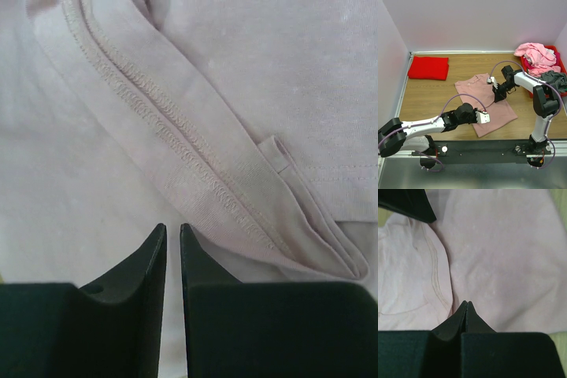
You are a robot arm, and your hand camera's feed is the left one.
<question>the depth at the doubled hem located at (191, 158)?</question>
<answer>~166 mm.</answer>
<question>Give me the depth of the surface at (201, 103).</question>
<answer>~163 mm.</answer>
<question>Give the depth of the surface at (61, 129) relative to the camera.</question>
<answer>~198 mm.</answer>
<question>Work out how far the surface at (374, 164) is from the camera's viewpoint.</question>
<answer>~144 mm.</answer>
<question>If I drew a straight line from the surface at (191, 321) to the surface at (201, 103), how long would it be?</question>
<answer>~137 mm.</answer>
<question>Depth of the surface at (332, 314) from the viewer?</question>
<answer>~32 mm.</answer>
